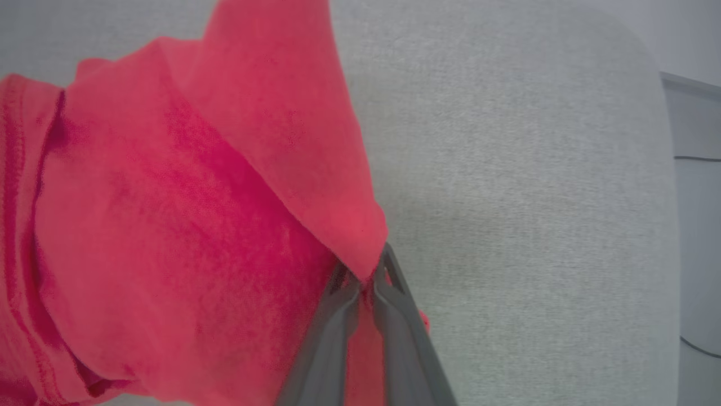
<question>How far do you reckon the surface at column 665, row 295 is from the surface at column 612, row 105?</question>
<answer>~15.4 cm</answer>
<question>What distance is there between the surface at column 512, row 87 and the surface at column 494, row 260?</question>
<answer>~13.8 cm</answer>
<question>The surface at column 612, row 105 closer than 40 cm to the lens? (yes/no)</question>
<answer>yes</answer>
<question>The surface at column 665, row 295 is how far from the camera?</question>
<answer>~19.1 cm</answer>
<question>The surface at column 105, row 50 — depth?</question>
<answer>~18.7 cm</answer>
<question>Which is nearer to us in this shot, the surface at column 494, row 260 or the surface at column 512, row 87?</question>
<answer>the surface at column 494, row 260</answer>
